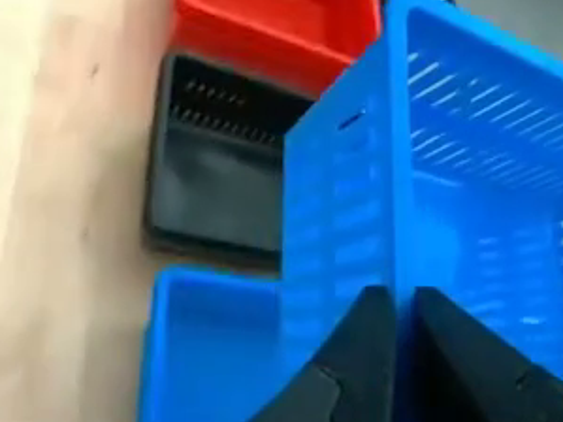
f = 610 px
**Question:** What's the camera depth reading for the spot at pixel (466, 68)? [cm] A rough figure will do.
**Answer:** 15 cm

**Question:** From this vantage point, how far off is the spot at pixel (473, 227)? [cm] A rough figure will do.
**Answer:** 20 cm

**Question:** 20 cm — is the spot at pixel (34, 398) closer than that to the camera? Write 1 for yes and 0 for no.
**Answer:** 0

